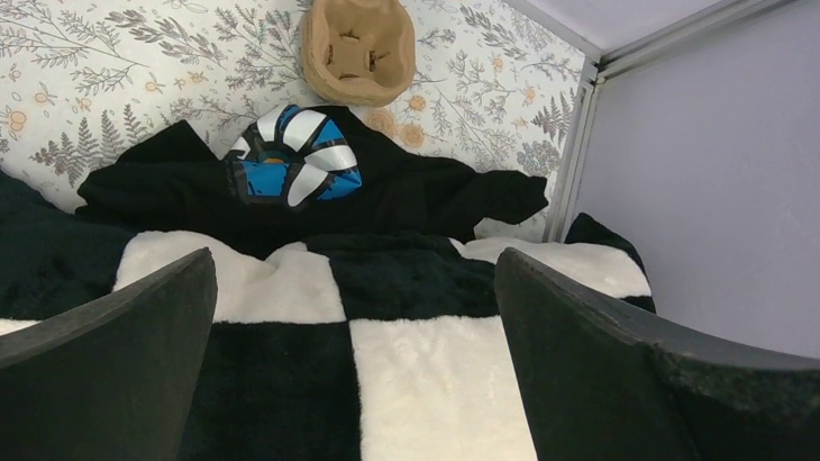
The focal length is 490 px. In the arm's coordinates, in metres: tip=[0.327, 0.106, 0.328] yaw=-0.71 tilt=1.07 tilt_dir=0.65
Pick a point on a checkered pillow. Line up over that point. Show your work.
Checkered pillow: pixel (416, 371)
Where the gripper would land: (254, 266)
Gap right in the image ≈ 0.093 m
Gap up in the image ≈ -0.065 m
Image right, in the arm's axes = (cos(yaw), sin(yaw)) = (cos(-0.71), sin(-0.71)) = (0.758, -0.652)
Image up, in the arm's axes = (-sin(yaw), cos(yaw)) = (0.652, 0.758)
Move = gap right × image right + gap up × image up = 0.093 × (0.758, -0.652) + (-0.065) × (0.652, 0.758) = (0.028, -0.110) m
New position = tip + move = (0.327, 0.106) + (0.028, -0.110) = (0.355, -0.004) m
Distance to move = √(0.028² + (-0.110)²) = 0.114 m
Lined up before the move (within 0.02 m)? 0.114 ≥ 0.02, so no
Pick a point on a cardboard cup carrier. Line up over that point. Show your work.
Cardboard cup carrier: pixel (354, 23)
Where the gripper would land: (254, 266)
Gap right in the image ≈ 0.105 m
Gap up in the image ≈ 0.239 m
Image right, in the arm's axes = (cos(yaw), sin(yaw)) = (cos(-0.71), sin(-0.71)) = (0.758, -0.652)
Image up, in the arm's axes = (-sin(yaw), cos(yaw)) = (0.652, 0.758)
Move = gap right × image right + gap up × image up = 0.105 × (0.758, -0.652) + 0.239 × (0.652, 0.758) = (0.235, 0.113) m
New position = tip + move = (0.327, 0.106) + (0.235, 0.113) = (0.562, 0.219) m
Distance to move = √(0.235² + 0.113²) = 0.261 m
Lined up before the move (within 0.02 m)? 0.261 ≥ 0.02, so no
